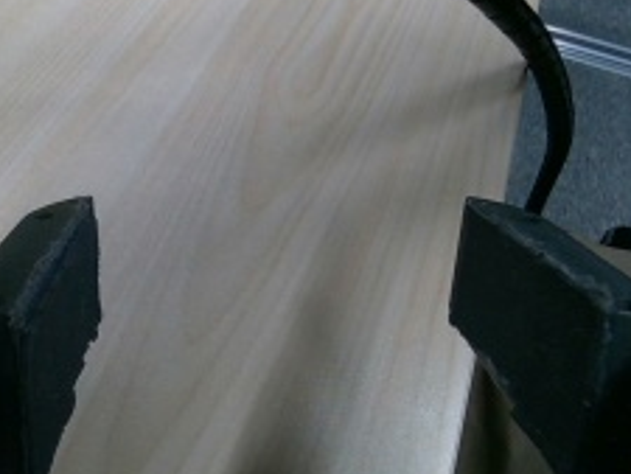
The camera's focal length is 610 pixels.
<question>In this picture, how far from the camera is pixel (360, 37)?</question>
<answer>Roughly 22.8 cm.</answer>
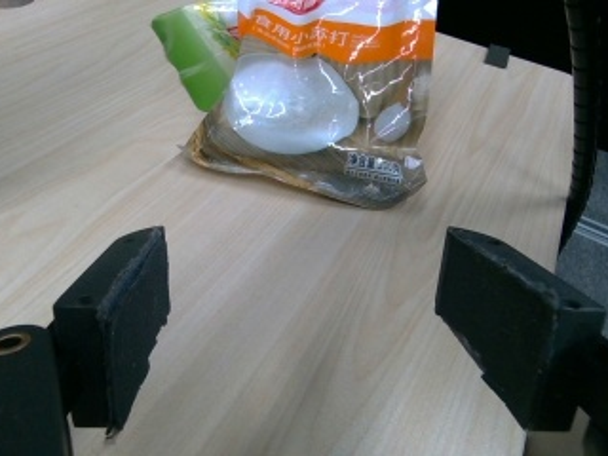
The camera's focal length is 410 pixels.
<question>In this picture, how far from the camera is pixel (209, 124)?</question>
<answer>Roughly 25.2 cm.</answer>
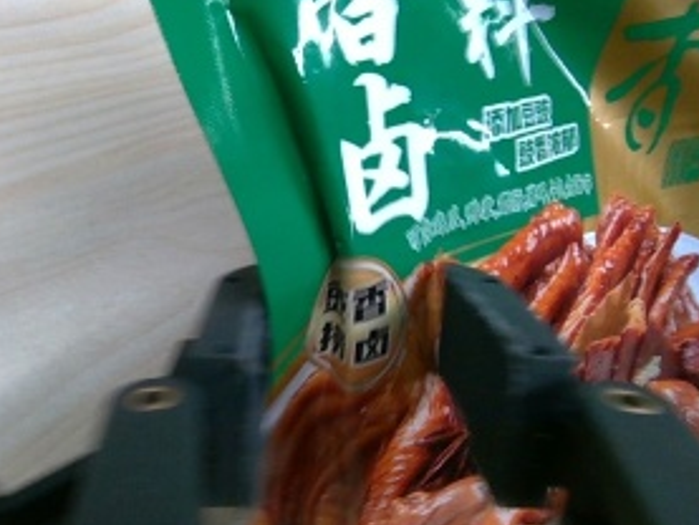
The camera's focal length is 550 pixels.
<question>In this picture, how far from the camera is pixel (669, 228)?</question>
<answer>Roughly 14.9 cm.</answer>
